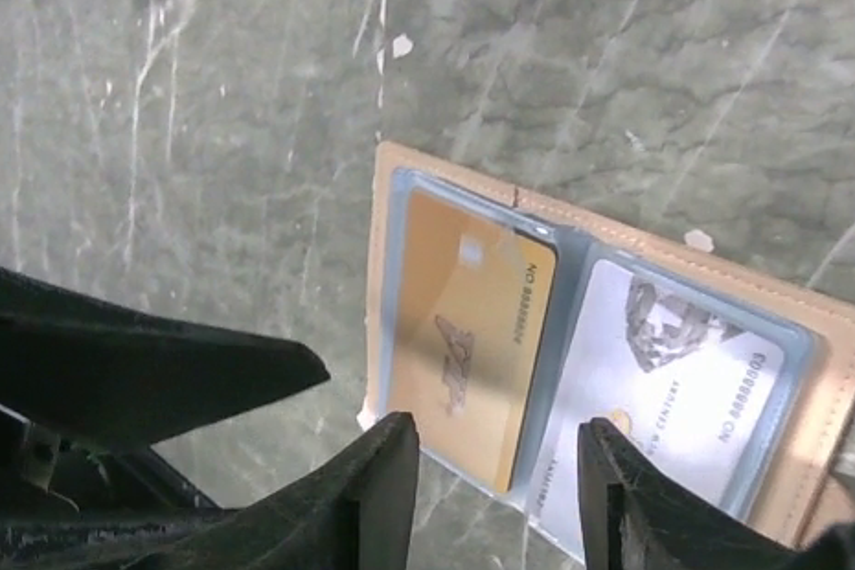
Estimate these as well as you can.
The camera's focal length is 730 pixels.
Question: What is the Euclidean distance from the gripper fingertips to the gold card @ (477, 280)? Measure in cm. Answer in a sentence.
Answer: The gold card is 8.3cm away.

Question: Side of the card holder @ (782, 491) with respect to the end effector: left or right? Tell me briefly.
Answer: Right, judging by the image.

